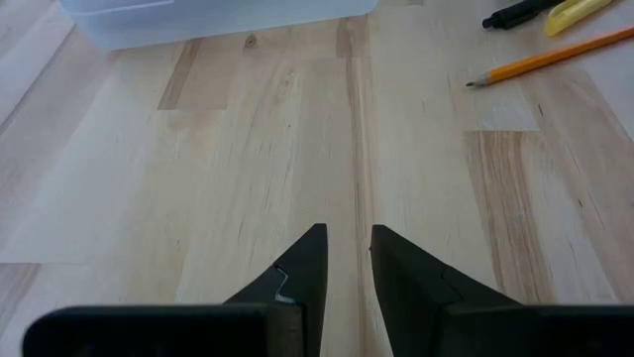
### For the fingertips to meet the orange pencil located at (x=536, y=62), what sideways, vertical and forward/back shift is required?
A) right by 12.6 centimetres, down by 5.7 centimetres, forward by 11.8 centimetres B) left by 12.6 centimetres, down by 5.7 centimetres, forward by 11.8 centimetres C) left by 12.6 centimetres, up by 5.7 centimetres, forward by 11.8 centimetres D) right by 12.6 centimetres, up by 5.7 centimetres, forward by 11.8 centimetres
D

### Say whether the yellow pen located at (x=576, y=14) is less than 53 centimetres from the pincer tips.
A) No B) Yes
B

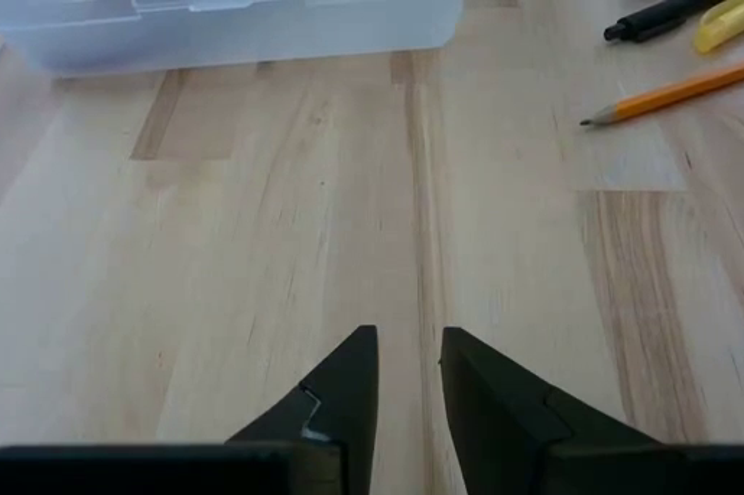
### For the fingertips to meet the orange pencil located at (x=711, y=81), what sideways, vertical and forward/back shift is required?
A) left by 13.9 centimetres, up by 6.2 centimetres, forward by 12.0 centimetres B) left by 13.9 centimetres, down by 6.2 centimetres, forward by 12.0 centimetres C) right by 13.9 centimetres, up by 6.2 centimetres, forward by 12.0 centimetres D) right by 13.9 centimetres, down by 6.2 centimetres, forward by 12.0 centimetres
C

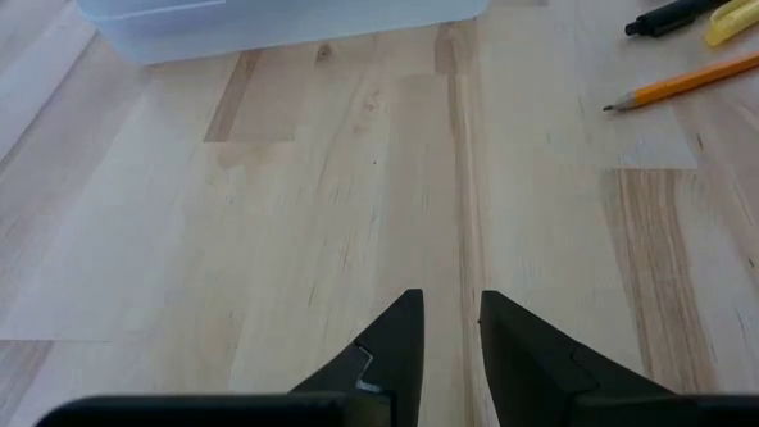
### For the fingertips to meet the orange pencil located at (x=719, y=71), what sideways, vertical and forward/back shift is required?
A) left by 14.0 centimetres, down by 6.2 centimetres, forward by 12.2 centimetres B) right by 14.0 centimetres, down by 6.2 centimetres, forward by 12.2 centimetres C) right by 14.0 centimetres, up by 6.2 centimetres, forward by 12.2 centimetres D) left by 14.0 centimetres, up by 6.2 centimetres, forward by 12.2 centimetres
C

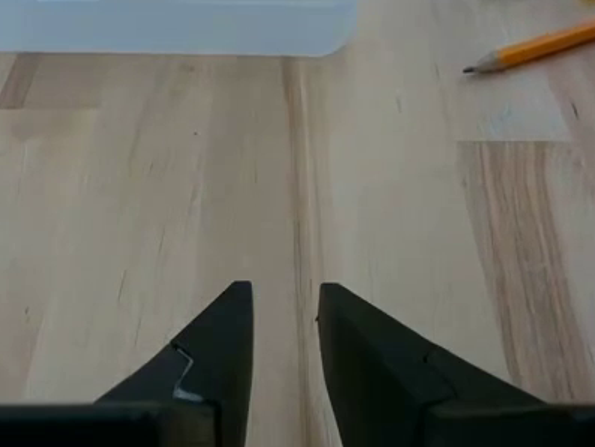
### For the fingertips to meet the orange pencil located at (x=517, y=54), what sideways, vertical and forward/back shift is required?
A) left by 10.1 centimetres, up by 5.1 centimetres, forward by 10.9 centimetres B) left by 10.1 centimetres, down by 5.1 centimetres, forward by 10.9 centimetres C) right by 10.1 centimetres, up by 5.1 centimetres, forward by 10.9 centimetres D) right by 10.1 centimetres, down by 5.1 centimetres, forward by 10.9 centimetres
C

